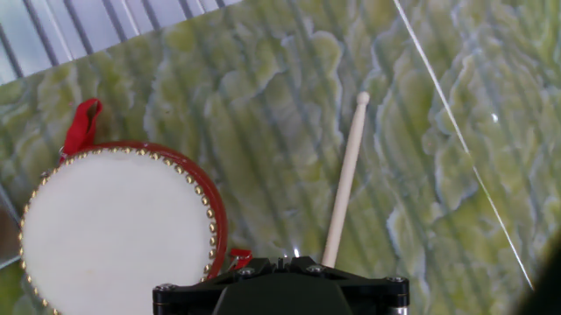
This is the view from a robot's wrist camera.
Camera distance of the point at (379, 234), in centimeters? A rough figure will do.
49 centimeters

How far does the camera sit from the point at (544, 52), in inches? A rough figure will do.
21 inches

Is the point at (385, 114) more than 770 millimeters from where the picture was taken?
no

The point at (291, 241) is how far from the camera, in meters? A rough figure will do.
0.47 meters

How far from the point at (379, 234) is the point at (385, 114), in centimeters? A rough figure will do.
15 centimeters

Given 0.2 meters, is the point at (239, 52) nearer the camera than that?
no

